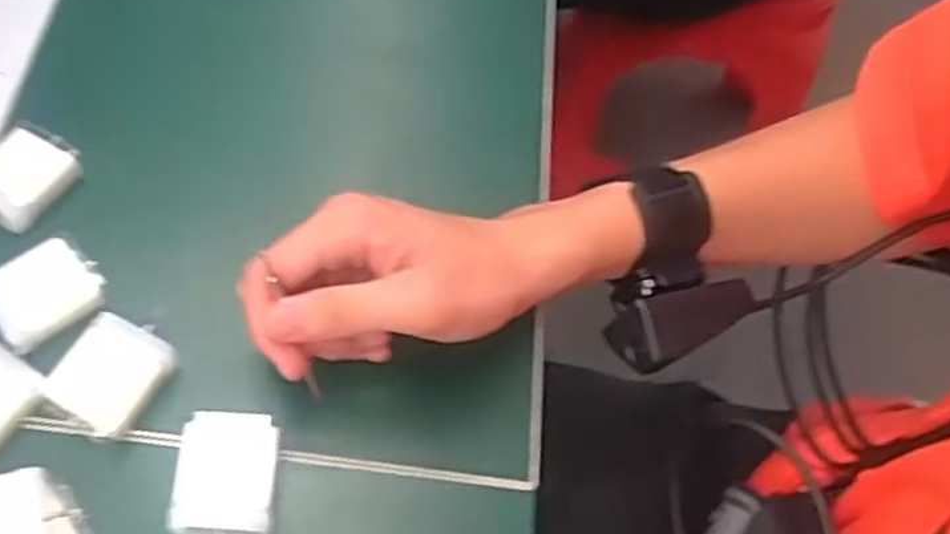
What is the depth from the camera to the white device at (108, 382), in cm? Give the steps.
Edge pixels: (145, 327), (74, 419)
Real span across the line of sight ≈ 5.2 cm
Apparent span = √((145 - 74)² + (419 - 327)²) = 116 px
Focal length ≈ 890 px
Depth = focal length · real span / apparent span = 890 · 5.2 / 116 = 39.9 cm
